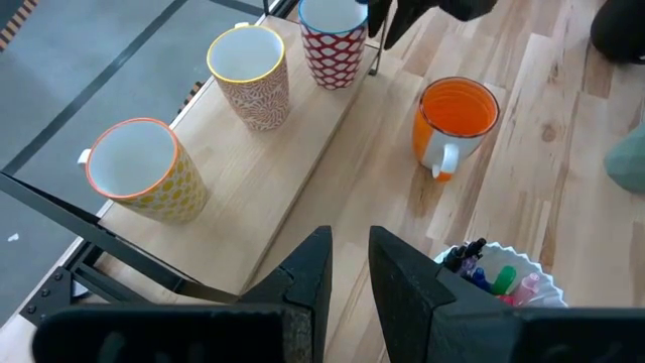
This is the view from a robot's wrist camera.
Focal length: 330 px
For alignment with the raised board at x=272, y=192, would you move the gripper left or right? Left
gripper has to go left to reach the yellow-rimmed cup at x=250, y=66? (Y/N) Y
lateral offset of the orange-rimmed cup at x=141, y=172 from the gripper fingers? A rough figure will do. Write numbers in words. Left one hundred ninety-two millimetres
